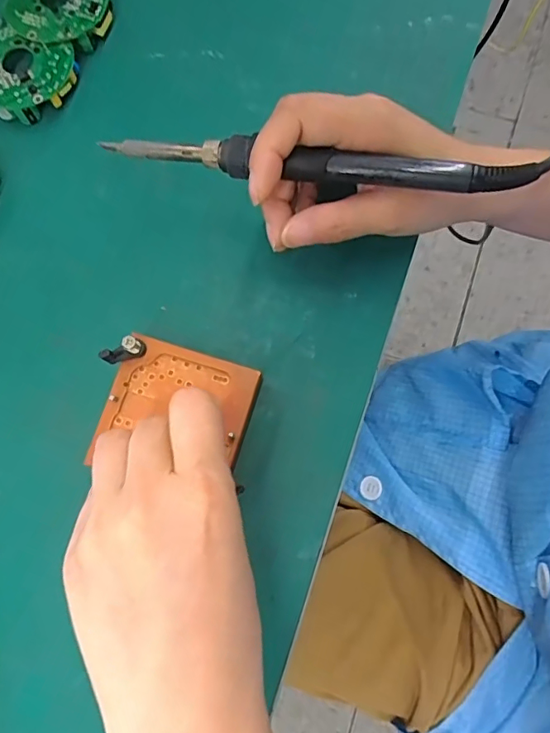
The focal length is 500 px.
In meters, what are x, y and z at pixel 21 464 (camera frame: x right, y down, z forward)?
(-0.139, 0.053, 0.273)

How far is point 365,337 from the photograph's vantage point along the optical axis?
27.8 centimetres

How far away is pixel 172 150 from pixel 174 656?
21.8 centimetres

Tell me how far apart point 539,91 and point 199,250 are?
3.415 feet

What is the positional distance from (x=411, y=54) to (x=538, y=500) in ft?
0.96

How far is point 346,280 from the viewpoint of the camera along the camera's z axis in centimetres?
28.5

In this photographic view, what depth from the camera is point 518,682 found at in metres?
0.35

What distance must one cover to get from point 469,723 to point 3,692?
32.2 cm

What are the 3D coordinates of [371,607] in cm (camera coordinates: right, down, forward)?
(6.9, 17.4, 36.0)

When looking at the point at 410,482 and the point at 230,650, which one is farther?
the point at 410,482

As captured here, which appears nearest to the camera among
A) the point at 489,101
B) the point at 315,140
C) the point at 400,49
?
the point at 315,140

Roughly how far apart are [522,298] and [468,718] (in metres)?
0.83

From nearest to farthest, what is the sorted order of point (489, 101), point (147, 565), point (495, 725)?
point (147, 565), point (495, 725), point (489, 101)

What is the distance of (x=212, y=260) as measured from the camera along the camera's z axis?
11.52 inches

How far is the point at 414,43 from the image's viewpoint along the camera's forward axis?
12.75 inches

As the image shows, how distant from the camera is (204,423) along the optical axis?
0.598 feet

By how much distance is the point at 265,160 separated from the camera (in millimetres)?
221

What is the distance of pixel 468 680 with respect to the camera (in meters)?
0.36

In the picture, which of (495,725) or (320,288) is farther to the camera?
(495,725)

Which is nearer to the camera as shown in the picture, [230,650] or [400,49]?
[230,650]

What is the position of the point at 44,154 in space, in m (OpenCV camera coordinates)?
(-0.139, -0.127, 0.302)

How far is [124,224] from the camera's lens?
0.30 m

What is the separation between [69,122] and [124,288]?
0.367 ft
